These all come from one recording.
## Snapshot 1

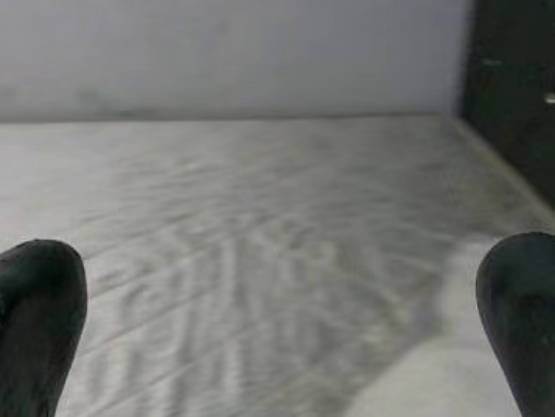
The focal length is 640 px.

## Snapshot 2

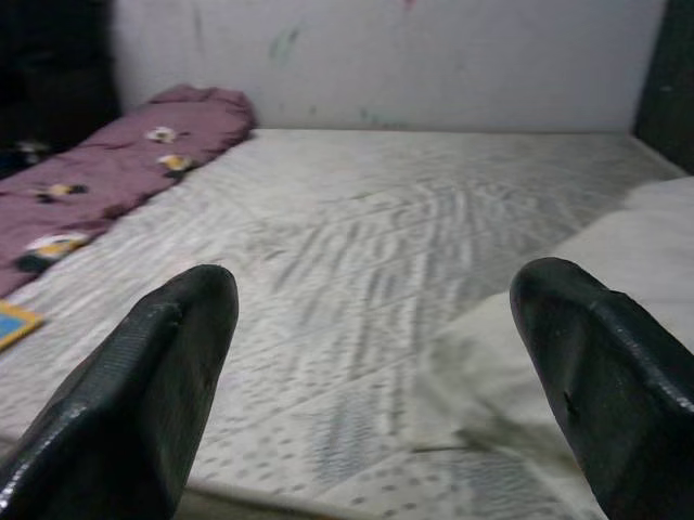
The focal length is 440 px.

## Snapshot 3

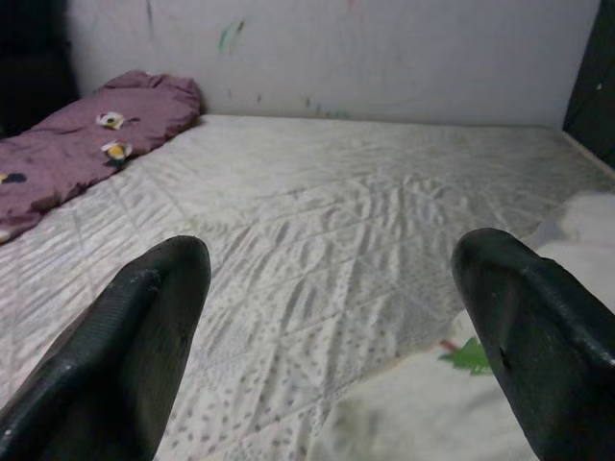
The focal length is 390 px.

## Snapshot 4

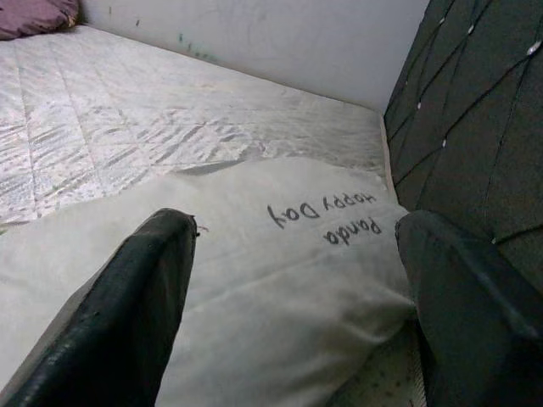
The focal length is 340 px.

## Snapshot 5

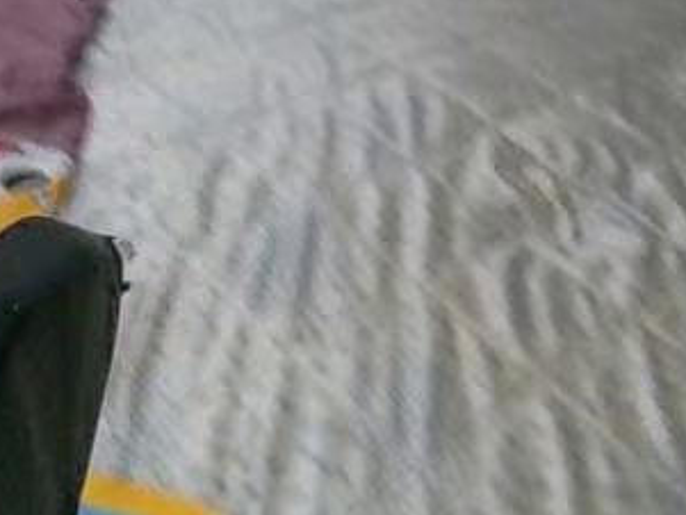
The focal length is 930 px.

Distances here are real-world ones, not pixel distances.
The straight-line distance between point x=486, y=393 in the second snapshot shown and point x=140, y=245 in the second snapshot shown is 67 cm.
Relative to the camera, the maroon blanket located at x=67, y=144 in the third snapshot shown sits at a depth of 111 cm.
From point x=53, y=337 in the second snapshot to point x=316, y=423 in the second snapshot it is 39 cm.
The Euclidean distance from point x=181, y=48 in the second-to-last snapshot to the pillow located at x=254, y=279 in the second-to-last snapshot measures 128 cm.
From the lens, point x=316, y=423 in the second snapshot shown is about 44 cm away.
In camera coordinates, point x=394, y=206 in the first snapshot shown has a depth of 103 cm.
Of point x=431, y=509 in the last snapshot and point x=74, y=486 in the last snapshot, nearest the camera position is point x=74, y=486 in the last snapshot.
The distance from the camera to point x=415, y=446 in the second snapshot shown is 41 cm.
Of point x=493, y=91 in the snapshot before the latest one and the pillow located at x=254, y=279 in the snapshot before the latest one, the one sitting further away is point x=493, y=91 in the snapshot before the latest one.
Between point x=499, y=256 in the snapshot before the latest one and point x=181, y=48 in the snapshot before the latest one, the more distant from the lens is point x=181, y=48 in the snapshot before the latest one.
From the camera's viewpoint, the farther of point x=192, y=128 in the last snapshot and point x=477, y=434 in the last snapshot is point x=192, y=128 in the last snapshot.
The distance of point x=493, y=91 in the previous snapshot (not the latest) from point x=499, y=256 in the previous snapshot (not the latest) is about 50 cm.
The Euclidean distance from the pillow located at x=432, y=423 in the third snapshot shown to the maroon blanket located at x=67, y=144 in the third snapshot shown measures 120 cm.
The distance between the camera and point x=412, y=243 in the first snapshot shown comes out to 93 cm.
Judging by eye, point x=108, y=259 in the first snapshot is 88 cm from the camera.
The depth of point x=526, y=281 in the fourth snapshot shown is 7 cm.
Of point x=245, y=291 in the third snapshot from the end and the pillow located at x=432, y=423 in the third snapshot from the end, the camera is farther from point x=245, y=291 in the third snapshot from the end.
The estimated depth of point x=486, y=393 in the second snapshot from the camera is 39 cm.
